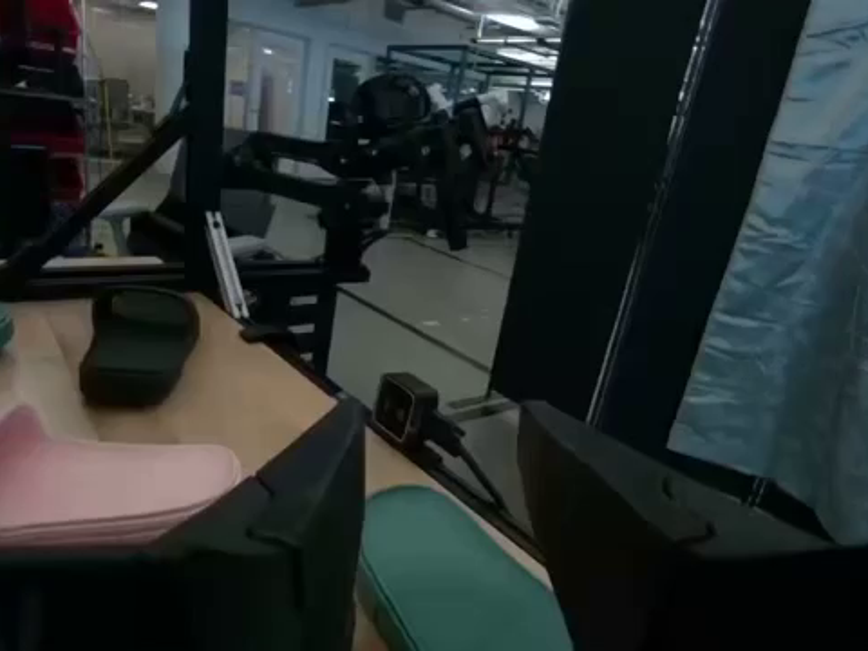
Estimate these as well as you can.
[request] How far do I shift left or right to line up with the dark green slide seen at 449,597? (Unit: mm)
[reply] right 20mm
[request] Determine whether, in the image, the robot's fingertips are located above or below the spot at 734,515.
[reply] above
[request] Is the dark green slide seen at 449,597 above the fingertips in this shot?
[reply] no
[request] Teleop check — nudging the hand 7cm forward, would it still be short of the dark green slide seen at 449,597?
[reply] yes
